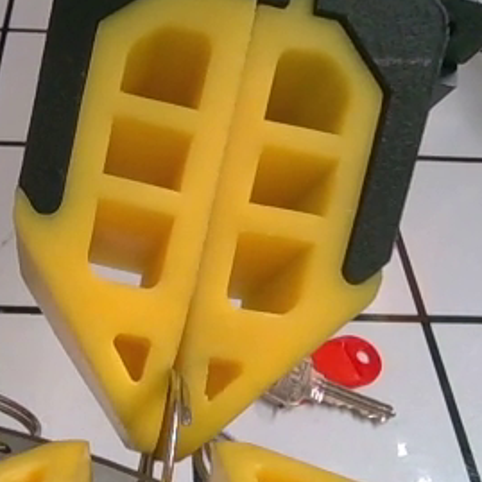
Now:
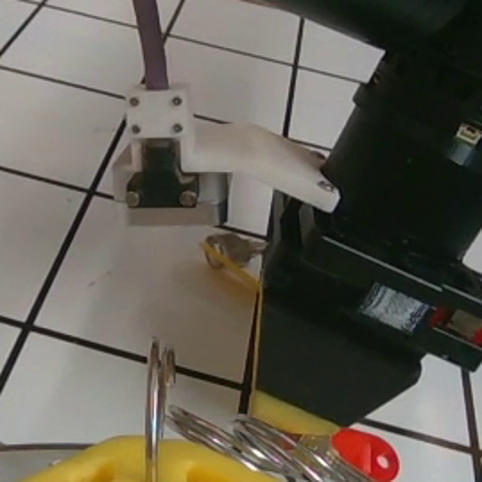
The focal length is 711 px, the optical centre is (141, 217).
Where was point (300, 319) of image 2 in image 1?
moved
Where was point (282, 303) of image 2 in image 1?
moved
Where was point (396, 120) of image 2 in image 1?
moved
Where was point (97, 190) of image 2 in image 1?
out of view
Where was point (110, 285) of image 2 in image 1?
hidden
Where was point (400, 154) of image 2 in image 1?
moved
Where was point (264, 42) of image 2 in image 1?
out of view
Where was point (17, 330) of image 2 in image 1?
out of view
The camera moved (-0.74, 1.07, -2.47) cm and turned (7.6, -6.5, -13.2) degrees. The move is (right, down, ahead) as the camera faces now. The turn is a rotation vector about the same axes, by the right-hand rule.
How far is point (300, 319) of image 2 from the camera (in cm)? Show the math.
Match in image 1: it moved, so can't triangulate
Estimated depth ≈ 23.9 cm
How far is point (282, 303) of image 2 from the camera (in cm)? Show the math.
Match in image 1: it moved, so can't triangulate
Estimated depth ≈ 24.2 cm
